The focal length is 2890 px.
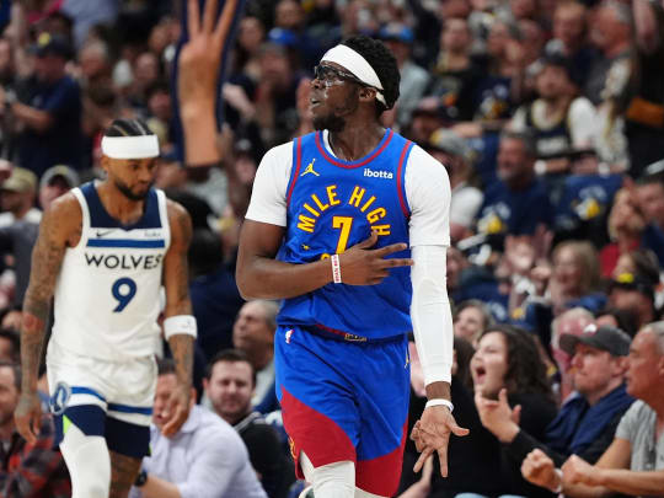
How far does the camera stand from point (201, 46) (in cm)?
2609

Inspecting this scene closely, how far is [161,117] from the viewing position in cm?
3073

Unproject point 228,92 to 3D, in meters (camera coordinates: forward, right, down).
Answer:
(30.35, -1.09, -1.64)

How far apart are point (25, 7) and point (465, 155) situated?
11251 millimetres

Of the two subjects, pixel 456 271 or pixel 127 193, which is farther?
pixel 456 271

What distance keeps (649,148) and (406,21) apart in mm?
8307

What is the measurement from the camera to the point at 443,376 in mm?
10310

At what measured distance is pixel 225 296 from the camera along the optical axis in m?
21.1

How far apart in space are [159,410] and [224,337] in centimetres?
445

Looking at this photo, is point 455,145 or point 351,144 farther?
point 455,145

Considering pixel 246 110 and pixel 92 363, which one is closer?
pixel 92 363

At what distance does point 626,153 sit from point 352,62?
48.1 feet

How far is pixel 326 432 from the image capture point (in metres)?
10.4

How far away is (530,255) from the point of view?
2165 cm

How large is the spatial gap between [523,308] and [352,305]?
974 cm

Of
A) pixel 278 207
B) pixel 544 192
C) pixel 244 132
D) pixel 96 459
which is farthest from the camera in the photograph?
pixel 244 132

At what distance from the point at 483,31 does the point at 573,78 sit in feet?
12.4

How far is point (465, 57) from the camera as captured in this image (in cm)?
3008

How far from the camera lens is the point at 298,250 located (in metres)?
10.6

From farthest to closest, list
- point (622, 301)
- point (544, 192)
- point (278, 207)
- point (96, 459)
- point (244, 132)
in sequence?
point (244, 132)
point (544, 192)
point (622, 301)
point (96, 459)
point (278, 207)

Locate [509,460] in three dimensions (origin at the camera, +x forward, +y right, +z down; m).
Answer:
(15.74, 0.97, 1.15)

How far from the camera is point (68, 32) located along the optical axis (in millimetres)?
34400

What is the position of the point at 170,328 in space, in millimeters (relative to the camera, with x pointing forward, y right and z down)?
(14335, -800, 396)
